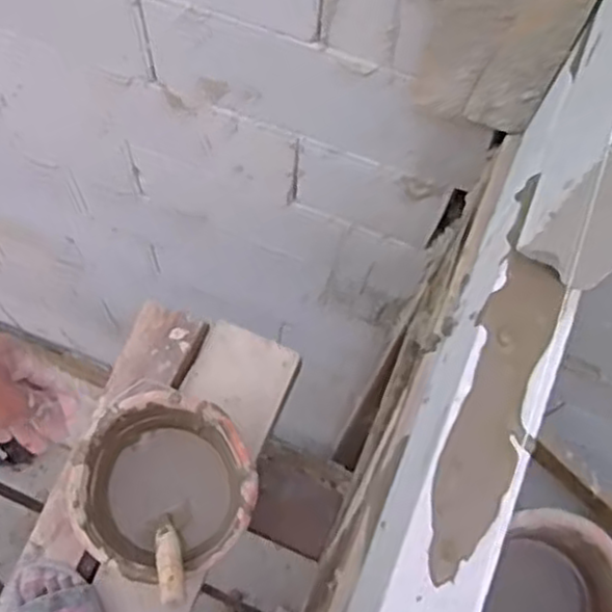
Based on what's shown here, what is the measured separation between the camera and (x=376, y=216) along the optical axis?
4.373 ft

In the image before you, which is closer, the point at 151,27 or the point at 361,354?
the point at 151,27

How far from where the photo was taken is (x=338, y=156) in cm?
123.6

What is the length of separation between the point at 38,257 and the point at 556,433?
1544 millimetres

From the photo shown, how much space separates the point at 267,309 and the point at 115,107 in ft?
2.420

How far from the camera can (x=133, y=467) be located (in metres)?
1.266

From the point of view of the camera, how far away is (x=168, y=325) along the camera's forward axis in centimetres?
127.2

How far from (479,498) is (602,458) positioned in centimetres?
146.6

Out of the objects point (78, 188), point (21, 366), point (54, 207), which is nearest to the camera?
point (21, 366)

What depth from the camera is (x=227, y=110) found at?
123.1cm

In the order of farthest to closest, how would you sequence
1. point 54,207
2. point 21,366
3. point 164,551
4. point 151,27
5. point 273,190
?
point 54,207
point 273,190
point 151,27
point 164,551
point 21,366

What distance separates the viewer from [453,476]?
2.037 feet

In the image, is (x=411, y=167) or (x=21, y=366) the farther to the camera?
(x=411, y=167)

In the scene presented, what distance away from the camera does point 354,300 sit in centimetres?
171.3

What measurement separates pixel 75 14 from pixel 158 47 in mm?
133

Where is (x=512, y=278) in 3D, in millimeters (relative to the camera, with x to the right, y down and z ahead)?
(184, -23, 703)

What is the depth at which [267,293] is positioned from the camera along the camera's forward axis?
1.851m

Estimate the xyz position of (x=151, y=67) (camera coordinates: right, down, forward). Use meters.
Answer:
(-0.242, -0.367, 1.197)

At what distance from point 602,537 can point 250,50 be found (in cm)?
87.0

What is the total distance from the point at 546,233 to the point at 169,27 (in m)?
0.693

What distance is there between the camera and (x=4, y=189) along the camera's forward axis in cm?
197.7

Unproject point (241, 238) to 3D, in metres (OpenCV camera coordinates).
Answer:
(-0.139, -0.140, 1.620)

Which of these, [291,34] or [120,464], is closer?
[291,34]
